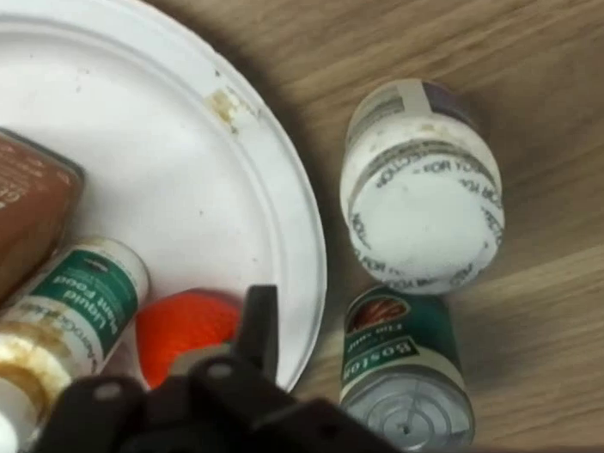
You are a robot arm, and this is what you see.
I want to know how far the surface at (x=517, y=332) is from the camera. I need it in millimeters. Close to 265 mm.
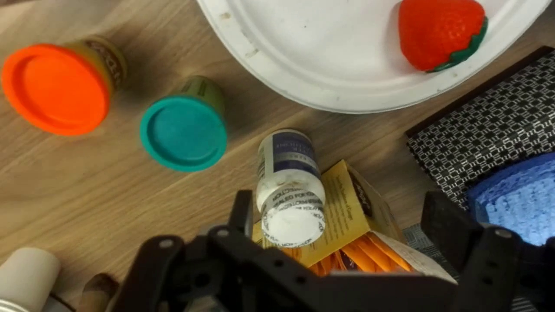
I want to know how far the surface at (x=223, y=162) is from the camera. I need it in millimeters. Close to 266 mm.
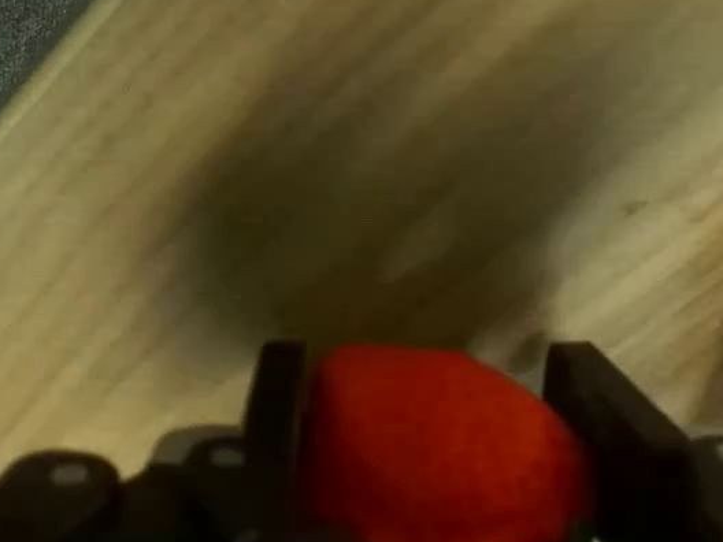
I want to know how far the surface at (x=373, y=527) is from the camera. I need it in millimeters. Close to 138 mm.
